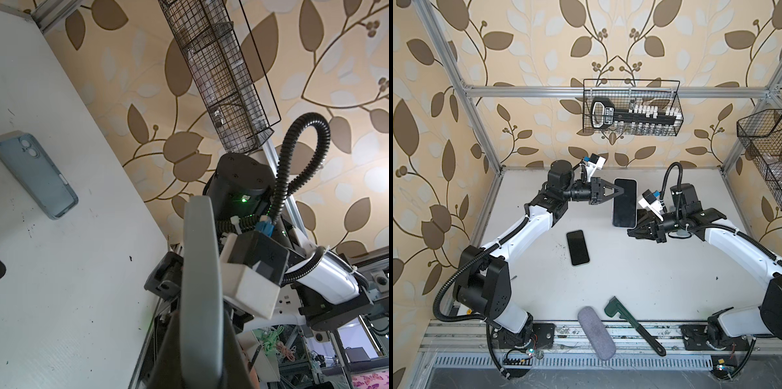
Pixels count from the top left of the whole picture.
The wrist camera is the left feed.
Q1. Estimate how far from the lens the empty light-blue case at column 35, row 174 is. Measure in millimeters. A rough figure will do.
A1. From the viewpoint of this photo, the empty light-blue case at column 35, row 174 is 415 mm away.

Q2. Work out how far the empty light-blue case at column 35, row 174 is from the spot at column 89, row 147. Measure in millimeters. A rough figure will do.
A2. The segment joining the empty light-blue case at column 35, row 174 and the spot at column 89, row 147 has a length of 182 mm.

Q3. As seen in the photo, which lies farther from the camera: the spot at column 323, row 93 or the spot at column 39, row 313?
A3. In this photo, of the spot at column 323, row 93 and the spot at column 39, row 313, the more distant one is the spot at column 323, row 93.

